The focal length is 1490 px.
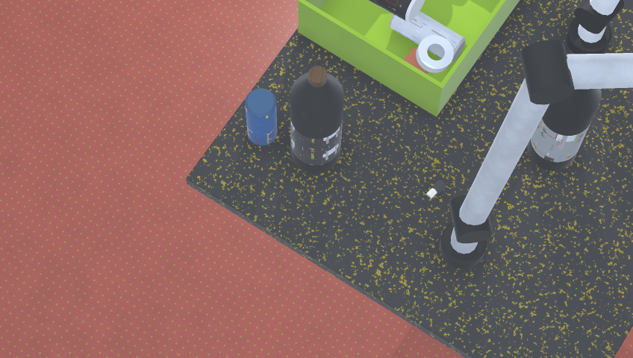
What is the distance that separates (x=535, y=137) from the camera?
2573 millimetres

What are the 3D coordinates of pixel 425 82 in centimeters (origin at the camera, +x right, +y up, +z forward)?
(18.8, 16.7, 258.2)

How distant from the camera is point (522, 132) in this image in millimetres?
2070

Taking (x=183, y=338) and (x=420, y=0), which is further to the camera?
(x=183, y=338)

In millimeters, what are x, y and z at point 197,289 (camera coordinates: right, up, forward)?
(-266, -246, 3336)

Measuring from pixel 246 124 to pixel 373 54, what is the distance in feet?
0.832

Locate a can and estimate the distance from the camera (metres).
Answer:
(261, 116), 2.526 metres

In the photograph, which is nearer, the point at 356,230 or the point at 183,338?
the point at 356,230

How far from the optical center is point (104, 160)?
3.449m

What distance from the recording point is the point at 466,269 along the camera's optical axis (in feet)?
8.415

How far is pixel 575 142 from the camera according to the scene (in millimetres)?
2529

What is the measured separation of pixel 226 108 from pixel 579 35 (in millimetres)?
1065

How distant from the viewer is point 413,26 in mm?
2680

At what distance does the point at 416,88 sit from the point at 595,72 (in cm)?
70.2

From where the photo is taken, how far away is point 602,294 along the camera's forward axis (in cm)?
255.1

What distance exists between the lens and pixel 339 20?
107.79 inches

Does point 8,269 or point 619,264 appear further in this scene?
point 8,269

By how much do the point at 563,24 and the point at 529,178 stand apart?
1.039 ft
